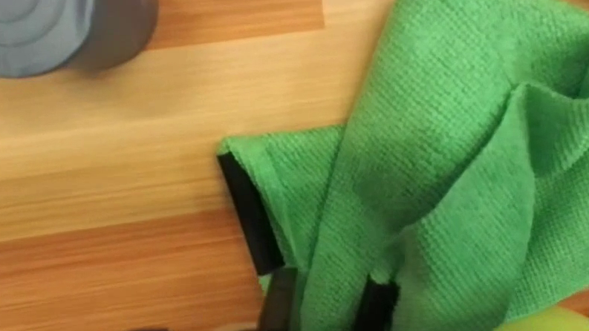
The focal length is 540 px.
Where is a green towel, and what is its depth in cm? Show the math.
Position in the image: (494, 181)
Edge pixels: (389, 18), (585, 286)
Apparent span = √((585 − 389)² + (286 − 18)²) = 332 px
Physical span ≈ 11.9 cm
Distance = focal length × physical span / apparent span = 540 × 11.9 / 332 = 19.4 cm
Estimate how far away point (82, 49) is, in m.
0.139
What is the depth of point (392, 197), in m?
0.190
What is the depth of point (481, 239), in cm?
17.9
